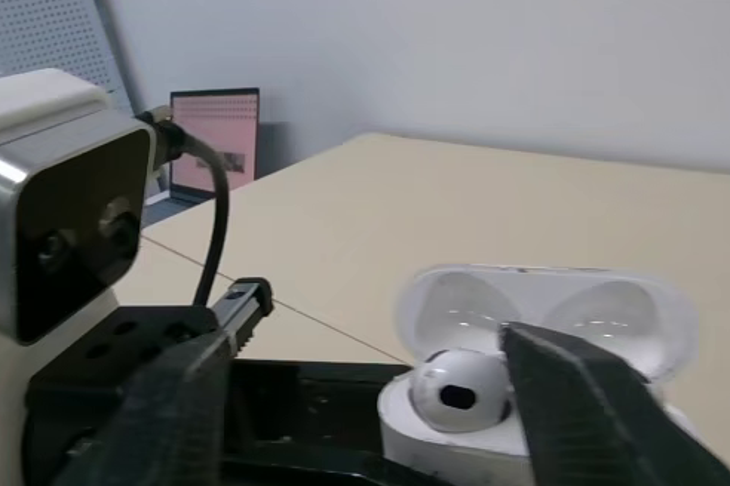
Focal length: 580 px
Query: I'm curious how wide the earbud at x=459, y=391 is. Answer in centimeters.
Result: 1.7
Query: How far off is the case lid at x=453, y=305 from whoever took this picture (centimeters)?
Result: 11.4
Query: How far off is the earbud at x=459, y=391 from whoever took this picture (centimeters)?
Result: 10.3
